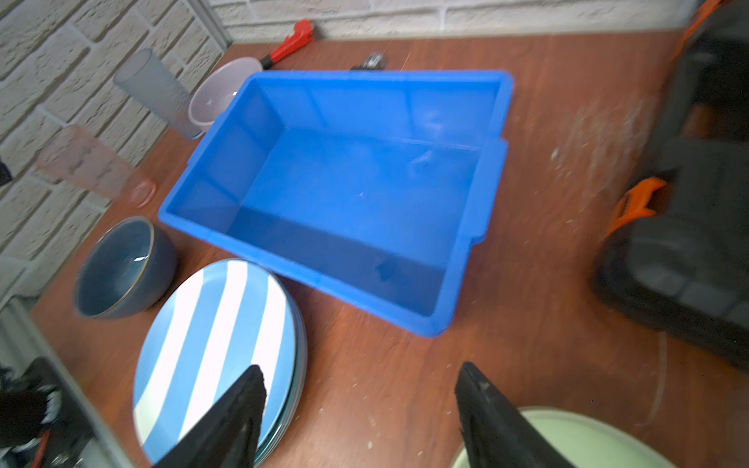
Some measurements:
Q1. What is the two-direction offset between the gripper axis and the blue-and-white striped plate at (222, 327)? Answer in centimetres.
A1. left: 16.7 and down: 16.3

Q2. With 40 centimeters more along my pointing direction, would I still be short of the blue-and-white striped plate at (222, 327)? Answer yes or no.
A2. No.

